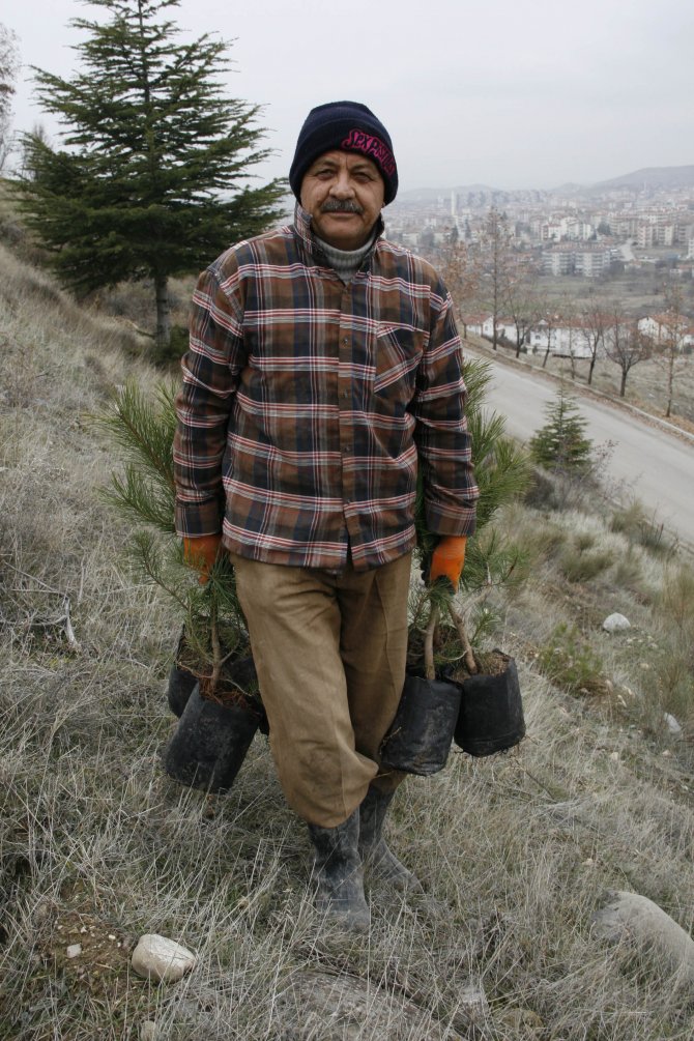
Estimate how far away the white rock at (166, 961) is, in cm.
183.8
